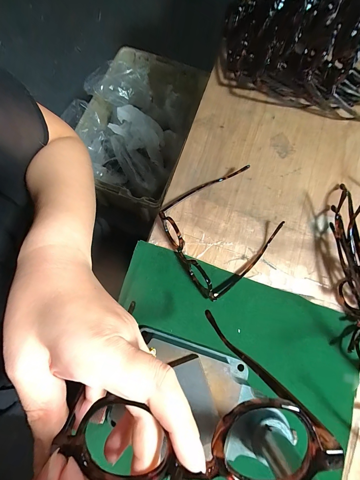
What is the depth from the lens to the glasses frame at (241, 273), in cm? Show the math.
Opposite edges: (191, 280), (284, 222)
True size across the view ~ 15.1 cm
Size in pixels = sqrt((284 - 191)**2 + (280 - 222)**2) = 110 px
Focal length ~ 230 px
Distance = focal length * true size / size in pixels = 230 * 15.1 / 110 = 31.6 cm
